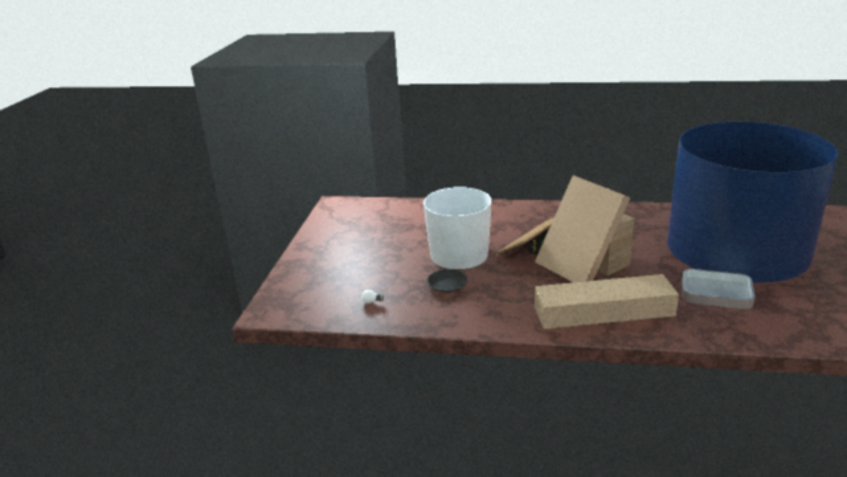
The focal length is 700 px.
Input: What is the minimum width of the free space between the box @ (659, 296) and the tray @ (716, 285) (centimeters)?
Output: 3.1
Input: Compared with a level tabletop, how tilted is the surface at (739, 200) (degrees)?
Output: 90
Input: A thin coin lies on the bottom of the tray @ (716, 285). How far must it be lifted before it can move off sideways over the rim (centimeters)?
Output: 1.3
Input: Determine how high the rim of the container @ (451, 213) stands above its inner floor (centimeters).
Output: 10.7
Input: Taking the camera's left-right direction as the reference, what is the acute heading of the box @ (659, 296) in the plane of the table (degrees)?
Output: 5
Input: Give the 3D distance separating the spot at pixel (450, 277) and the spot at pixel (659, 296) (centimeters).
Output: 35.1
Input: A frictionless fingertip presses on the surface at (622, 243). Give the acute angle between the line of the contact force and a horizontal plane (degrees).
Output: 0
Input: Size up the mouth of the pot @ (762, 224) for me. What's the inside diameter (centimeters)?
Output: 23.8
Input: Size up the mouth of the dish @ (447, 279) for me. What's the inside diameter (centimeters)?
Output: 6.7
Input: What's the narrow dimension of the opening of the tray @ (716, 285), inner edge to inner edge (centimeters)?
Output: 7.4
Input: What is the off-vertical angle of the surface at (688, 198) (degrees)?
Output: 0
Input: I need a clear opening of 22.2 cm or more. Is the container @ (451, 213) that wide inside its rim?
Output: No.
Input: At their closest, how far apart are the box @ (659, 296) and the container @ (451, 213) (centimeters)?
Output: 16.1
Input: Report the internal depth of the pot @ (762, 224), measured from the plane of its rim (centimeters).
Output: 19.3
